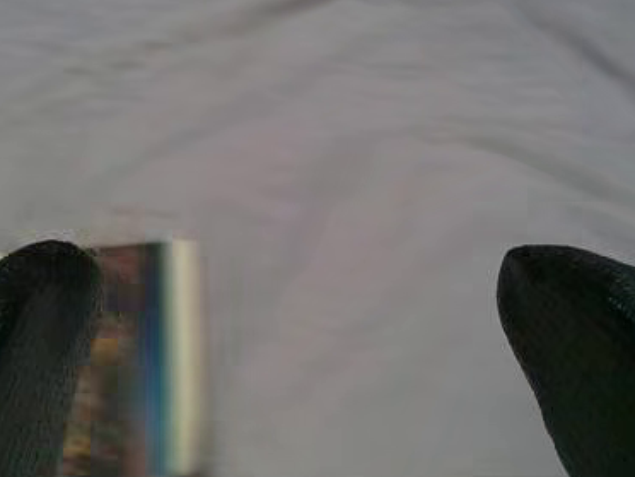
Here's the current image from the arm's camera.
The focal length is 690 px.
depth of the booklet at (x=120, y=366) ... 41.5cm
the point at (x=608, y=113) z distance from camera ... 64.7cm
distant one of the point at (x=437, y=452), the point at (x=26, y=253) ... The point at (x=437, y=452)
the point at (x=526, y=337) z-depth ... 10.3cm
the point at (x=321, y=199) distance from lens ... 54.8cm
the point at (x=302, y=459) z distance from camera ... 37.4cm
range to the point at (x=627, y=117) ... 64.4cm
